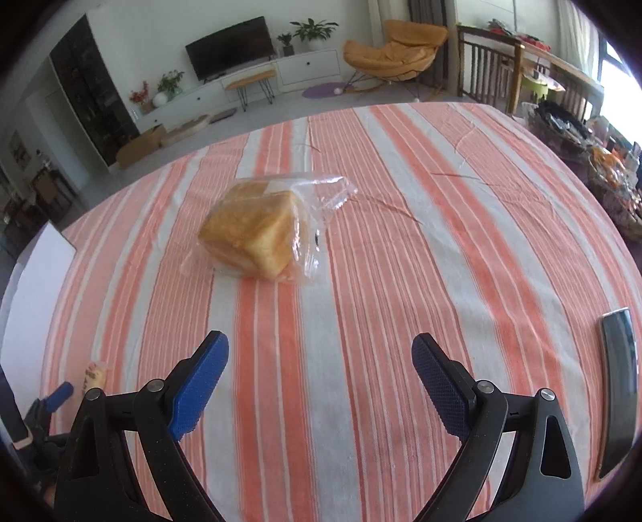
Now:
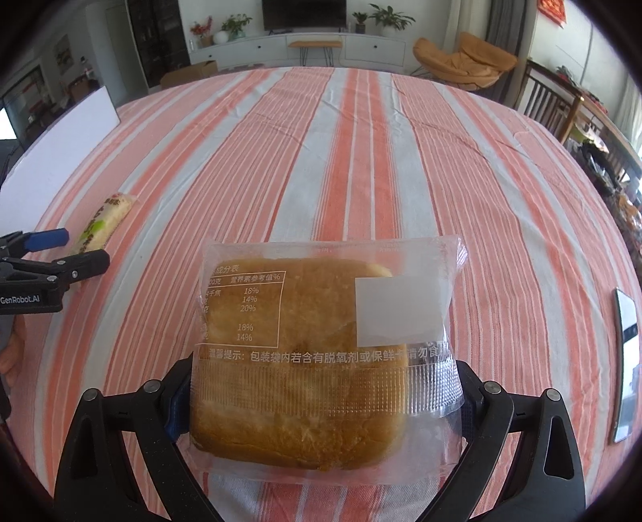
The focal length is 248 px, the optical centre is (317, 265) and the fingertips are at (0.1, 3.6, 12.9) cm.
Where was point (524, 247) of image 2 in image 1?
[462, 348]
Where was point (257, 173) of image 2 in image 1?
[182, 335]
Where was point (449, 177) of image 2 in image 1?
[364, 282]
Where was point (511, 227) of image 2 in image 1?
[445, 326]
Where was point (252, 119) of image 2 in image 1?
[171, 253]
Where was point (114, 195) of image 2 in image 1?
[90, 366]
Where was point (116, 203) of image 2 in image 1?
[93, 377]
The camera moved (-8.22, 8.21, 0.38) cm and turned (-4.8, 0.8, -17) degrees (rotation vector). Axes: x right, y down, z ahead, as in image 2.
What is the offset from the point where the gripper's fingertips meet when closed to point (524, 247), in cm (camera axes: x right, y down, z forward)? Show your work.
In image 1: (462, 348)
Lens distortion: too large to triangulate
Depth by eye ≈ 14.0 cm
Right of the camera ≈ 15.8 cm
Down from the camera ≈ -1.4 cm
From the fingertips = (right, down, depth) − fingertips = (15.8, -1.4, 14.0) − (0.1, 3.6, 12.9) = (15.7, -5.0, 1.1) cm
Between the fingers? no
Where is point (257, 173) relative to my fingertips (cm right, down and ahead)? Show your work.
In image 1: (182, 335)
Lens distortion: too large to triangulate
Depth by eye ≈ 18.1 cm
Right of the camera ≈ -4.8 cm
Down from the camera ≈ -7.2 cm
From the fingertips = (right, down, depth) − fingertips = (-4.8, -7.2, 18.1) − (0.1, 3.6, 12.9) = (-4.9, -10.8, 5.2) cm
Between the fingers? no
